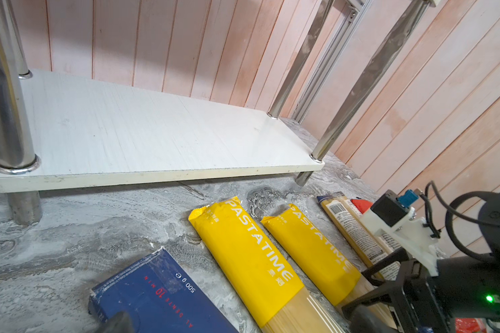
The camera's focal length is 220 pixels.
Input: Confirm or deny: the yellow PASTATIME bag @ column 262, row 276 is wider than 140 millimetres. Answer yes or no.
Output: no
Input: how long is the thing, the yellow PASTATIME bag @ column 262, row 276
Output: 146 millimetres
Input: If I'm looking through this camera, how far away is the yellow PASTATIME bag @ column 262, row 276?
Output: 259 millimetres
